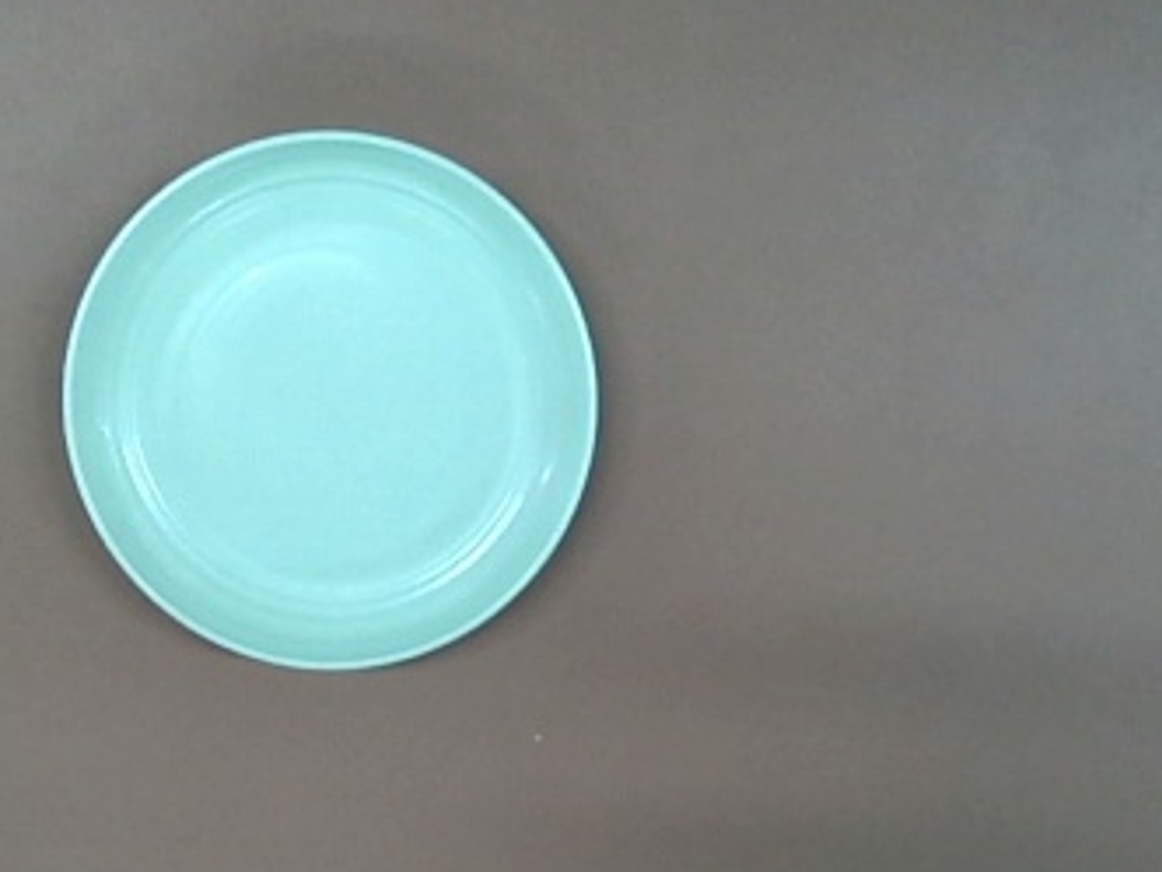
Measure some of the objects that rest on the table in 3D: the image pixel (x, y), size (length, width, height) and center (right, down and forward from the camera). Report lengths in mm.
1. turquoise plate: [330, 400]; [194, 193, 22]; [-95, -10, 517] mm

